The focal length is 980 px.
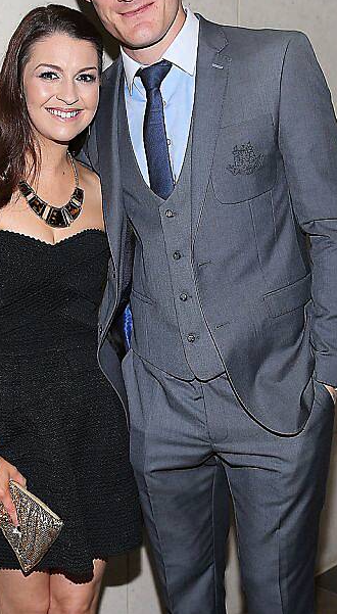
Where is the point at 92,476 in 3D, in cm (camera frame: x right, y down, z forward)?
(-16, 35, 199)

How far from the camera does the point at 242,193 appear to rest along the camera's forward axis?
1.90 meters

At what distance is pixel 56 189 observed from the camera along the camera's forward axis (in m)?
1.99

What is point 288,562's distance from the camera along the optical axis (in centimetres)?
199

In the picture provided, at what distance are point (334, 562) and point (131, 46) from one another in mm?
2118

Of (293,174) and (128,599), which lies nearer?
(293,174)

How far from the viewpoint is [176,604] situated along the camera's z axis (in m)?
2.14

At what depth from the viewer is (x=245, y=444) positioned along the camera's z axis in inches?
76.7

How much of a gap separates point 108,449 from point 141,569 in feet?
2.50

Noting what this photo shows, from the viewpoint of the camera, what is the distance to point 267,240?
193 centimetres

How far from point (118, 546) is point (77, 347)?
425 mm

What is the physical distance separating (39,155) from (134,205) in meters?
0.21

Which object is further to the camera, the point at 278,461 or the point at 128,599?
the point at 128,599

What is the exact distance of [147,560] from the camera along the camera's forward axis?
2.65 m

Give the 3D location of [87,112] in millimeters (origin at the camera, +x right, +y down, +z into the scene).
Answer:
(-158, -376, 1929)

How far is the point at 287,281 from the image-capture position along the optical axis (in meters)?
1.96

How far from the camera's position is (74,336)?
1996mm

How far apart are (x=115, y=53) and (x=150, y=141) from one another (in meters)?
0.56

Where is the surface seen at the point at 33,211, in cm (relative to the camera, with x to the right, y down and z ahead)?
(-27, -19, 193)

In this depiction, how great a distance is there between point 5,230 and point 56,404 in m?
0.35
